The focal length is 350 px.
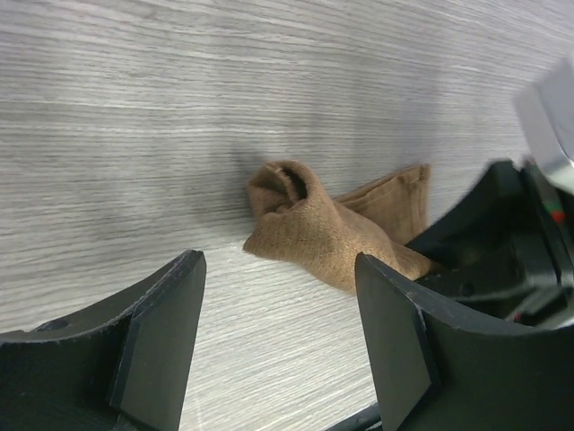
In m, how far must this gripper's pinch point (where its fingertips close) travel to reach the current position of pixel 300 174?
0.049

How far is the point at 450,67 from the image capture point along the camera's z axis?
0.277 meters

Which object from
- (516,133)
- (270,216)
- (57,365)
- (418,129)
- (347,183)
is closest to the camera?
(57,365)

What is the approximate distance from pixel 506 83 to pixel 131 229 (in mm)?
344

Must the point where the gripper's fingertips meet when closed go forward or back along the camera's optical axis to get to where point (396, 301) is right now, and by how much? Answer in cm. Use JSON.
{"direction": "back", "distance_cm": 5.2}

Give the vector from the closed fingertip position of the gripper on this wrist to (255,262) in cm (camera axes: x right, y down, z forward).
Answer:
(-1.6, 0.9, 6.0)

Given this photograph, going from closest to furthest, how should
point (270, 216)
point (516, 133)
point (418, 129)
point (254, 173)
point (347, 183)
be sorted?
1. point (270, 216)
2. point (254, 173)
3. point (347, 183)
4. point (418, 129)
5. point (516, 133)

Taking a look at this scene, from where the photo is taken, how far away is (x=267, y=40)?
7.44 inches

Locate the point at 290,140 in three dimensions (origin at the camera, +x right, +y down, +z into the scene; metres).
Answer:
(0.001, -0.045, 0.208)

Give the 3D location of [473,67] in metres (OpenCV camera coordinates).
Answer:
(0.157, -0.126, 0.293)

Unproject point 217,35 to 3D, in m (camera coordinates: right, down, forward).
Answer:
(-0.035, -0.090, 0.174)

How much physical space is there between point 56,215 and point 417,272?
18.7 cm

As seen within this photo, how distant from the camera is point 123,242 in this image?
0.167 metres

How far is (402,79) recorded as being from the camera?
24.9 cm

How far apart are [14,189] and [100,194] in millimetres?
31

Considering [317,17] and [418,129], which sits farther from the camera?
[418,129]

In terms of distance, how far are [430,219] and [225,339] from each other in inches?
7.60

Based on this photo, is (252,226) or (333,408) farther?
(333,408)

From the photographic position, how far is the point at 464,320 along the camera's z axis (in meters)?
0.078

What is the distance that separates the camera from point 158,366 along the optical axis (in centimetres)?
9.4

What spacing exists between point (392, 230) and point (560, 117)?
0.475 feet

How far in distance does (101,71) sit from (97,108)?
0.016 m

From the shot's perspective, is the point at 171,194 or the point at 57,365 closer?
the point at 57,365

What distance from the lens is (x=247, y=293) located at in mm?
210

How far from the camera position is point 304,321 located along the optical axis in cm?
23.8

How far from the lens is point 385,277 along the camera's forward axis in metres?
0.111

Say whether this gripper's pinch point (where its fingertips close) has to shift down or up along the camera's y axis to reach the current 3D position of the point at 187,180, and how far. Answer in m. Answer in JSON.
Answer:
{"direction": "up", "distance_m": 0.037}
